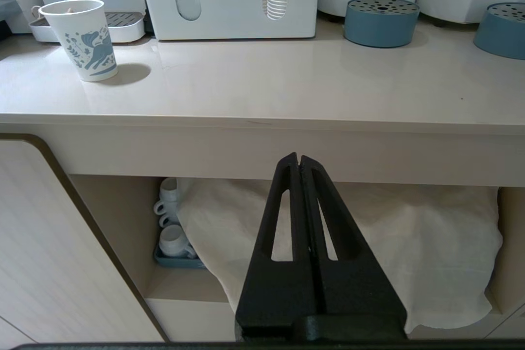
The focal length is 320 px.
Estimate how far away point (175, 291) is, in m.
0.738
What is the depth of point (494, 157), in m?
0.392
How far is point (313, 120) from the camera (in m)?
0.367
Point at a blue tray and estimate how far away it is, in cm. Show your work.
Pixel: (181, 263)
Opposite edges: (153, 253), (198, 268)
Apparent span = sqrt((198 - 153)**2 + (268 - 253)**2) = 47 px
Real span ~ 11.3 cm
Depth = focal length * real span / apparent span = 320 * 11.3 / 47 = 76.9 cm
